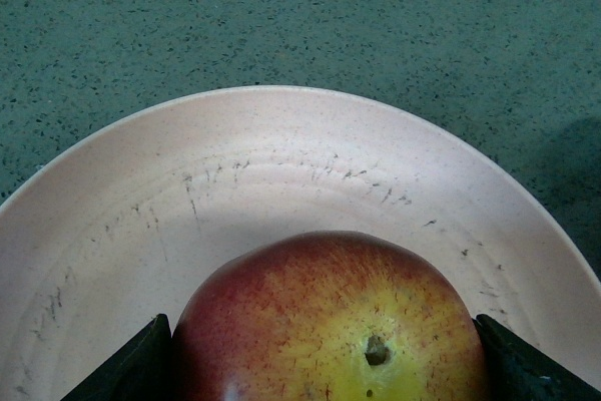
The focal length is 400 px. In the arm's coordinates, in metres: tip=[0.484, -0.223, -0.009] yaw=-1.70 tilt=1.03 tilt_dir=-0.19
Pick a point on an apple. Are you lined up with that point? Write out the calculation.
Apple: pixel (328, 361)
Spot straight below the gripper: (314, 330)
Offset right in the image: about -0.003 m
Offset up in the image: about -0.014 m
Image right, in the arm's axes = (cos(yaw), sin(yaw)) = (cos(-1.70), sin(-1.70)) = (-0.129, -0.992)
Image up, in the arm's axes = (-sin(yaw), cos(yaw)) = (0.992, -0.129)
Move = offset right * image right + offset up * image up = -0.003 * (-0.129, -0.992) + (-0.014) * (0.992, -0.129) = (-0.014, 0.005) m
Goal = tip + move = (0.484, -0.223) + (-0.014, 0.005) = (0.470, -0.218) m
Distance to move = sqrt((-0.014)^2 + 0.005^2) = 0.015 m
Lined up (within 0.02 m)? 0.015 < 0.02, so yes
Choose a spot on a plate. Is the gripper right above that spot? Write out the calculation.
Plate: pixel (105, 243)
Spot straight below the gripper: (314, 330)
Offset right in the image: about -0.072 m
Offset up in the image: about 0.043 m
Image right, in the arm's axes = (cos(yaw), sin(yaw)) = (cos(-1.70), sin(-1.70)) = (-0.129, -0.992)
Image up, in the arm's axes = (-sin(yaw), cos(yaw)) = (0.992, -0.129)
Move = offset right * image right + offset up * image up = -0.072 * (-0.129, -0.992) + 0.043 * (0.992, -0.129) = (0.052, 0.066) m
Goal = tip + move = (0.484, -0.223) + (0.052, 0.066) = (0.536, -0.157) m
Distance to move = sqrt(0.052^2 + 0.066^2) = 0.084 m
Lined up (within 0.02 m)? 0.084 >= 0.02, so no
